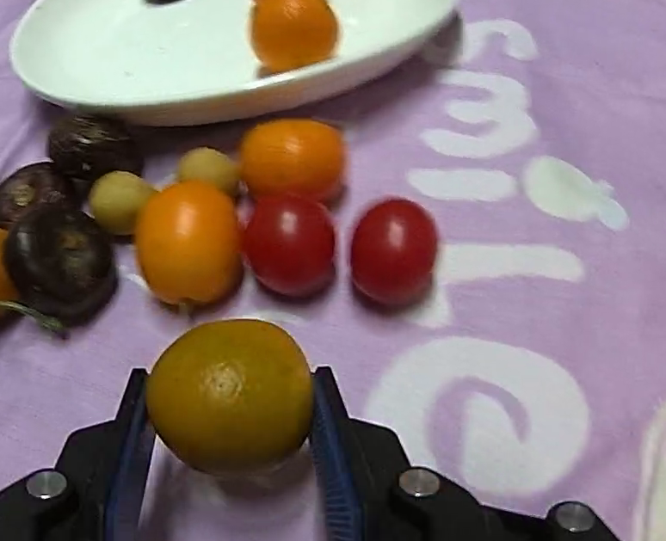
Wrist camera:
please estimate depth for the spot at column 364, row 347
Roughly is fine.
Answer:
16 cm
camera to the spot at column 246, row 287 distance pls
Roughly is fine.
Answer:
18 cm
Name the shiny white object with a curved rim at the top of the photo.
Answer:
It is a white plate.
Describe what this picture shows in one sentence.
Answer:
A black gripper holds a yellowish-green round fruit above a purple cloth with white lettering, with small red, orange, green and dark brown items and a white dish behind it.
Who is nearer to the camera, the spot at column 273, row 387 or the white oval plate at column 89, row 67?
Answer:
The spot at column 273, row 387
Check whether the spot at column 663, row 270 lies at a greater depth than the spot at column 366, row 123.
Answer:
Nope
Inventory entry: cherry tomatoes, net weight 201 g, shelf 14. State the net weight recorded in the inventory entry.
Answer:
The recorded net weight is 201 g.
